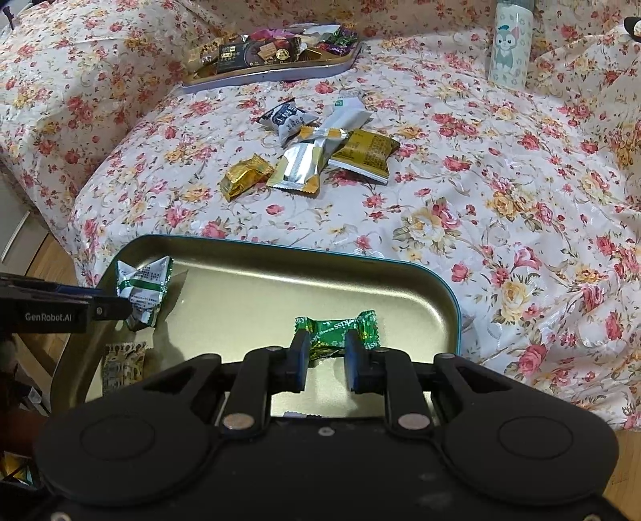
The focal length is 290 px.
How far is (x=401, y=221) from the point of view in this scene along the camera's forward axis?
22.5 cm

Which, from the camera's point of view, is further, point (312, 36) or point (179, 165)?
point (312, 36)

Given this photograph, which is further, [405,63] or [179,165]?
[405,63]

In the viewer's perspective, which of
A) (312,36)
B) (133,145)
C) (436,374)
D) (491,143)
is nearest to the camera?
(436,374)

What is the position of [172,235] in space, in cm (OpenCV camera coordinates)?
(-14.3, -2.5, 24.8)

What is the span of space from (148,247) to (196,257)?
0.064 m

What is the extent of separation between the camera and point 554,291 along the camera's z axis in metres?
0.179

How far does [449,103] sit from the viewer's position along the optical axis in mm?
326

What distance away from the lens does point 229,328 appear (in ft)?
0.722

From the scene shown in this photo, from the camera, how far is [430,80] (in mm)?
359

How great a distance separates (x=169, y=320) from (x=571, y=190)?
1.342 ft

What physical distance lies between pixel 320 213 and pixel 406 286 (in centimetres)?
9.5

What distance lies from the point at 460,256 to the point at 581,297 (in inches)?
4.09

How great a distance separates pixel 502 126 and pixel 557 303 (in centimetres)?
23.4

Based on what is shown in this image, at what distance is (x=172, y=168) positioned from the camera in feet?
1.029

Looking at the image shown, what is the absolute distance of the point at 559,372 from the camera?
0.184 m

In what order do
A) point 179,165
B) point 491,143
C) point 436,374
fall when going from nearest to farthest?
point 436,374, point 491,143, point 179,165

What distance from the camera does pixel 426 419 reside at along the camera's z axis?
0.056 metres

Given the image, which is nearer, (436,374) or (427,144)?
(436,374)

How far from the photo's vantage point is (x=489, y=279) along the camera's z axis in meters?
0.197

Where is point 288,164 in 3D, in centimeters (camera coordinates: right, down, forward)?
(-3.7, -9.2, 26.6)

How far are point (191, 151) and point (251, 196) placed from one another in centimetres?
13.6

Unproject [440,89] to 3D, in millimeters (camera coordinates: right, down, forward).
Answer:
(156, -242, 348)
